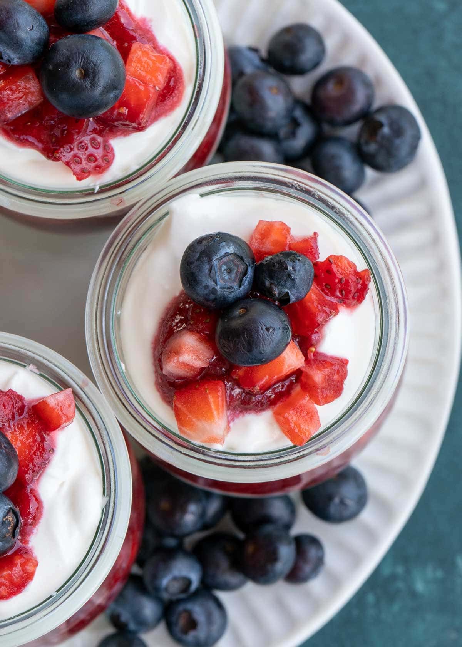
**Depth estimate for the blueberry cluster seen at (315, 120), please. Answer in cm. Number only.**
28.8

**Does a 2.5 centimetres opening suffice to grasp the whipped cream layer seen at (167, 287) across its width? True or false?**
false

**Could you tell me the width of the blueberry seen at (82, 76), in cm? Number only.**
1.7

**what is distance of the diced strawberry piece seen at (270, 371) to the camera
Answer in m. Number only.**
0.219

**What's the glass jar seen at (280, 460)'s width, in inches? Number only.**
2.9

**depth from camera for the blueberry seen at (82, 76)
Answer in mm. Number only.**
212

